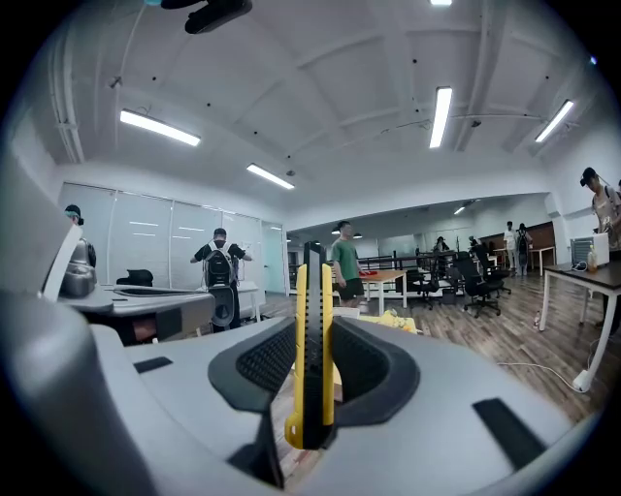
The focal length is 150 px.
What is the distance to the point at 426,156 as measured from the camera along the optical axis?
2908 millimetres

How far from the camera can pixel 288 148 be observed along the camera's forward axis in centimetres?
324.7

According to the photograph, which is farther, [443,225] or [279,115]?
[443,225]

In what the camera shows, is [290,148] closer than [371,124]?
No

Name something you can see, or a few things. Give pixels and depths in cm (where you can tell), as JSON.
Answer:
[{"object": "green shirt", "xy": [346, 259], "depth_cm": 208.6}, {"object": "utility knife", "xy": [313, 290]}]

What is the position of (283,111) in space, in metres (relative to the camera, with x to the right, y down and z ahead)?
(-0.596, -2.627, 2.233)

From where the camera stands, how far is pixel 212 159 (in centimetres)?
277.3

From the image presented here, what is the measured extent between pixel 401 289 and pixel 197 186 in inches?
217.27

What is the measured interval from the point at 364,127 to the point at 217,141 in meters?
3.197

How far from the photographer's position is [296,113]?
231.7 cm

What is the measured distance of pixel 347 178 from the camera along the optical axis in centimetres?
402.3

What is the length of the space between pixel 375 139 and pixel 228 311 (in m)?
4.526

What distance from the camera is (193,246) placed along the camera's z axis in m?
2.508

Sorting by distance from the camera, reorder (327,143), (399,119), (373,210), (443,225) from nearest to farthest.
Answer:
(399,119), (327,143), (373,210), (443,225)

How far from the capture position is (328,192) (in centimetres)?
434.3

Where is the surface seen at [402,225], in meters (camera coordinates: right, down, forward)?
(3.581, -0.868, 5.447)

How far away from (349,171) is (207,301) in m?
4.616

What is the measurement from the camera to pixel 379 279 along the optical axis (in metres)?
2.269
